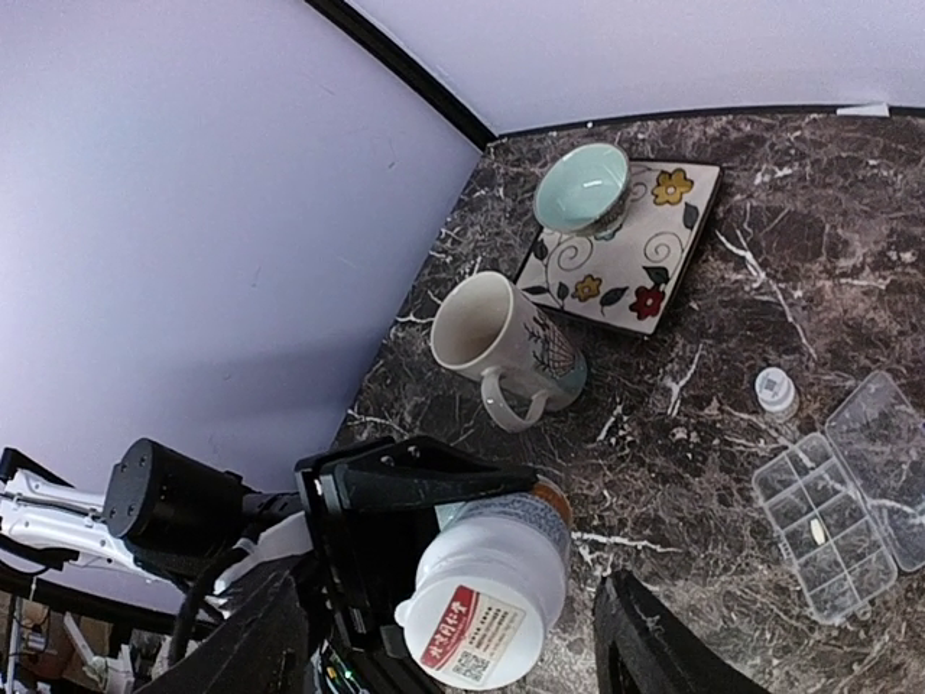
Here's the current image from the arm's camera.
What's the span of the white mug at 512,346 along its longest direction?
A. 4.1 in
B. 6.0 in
B

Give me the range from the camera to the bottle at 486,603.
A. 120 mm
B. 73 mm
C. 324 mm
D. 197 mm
A

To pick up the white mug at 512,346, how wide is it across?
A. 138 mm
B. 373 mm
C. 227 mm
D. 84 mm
D

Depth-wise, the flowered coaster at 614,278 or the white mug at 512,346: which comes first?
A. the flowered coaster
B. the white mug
B

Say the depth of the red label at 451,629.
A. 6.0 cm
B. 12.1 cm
B

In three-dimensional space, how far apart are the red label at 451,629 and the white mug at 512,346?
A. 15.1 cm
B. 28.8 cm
B

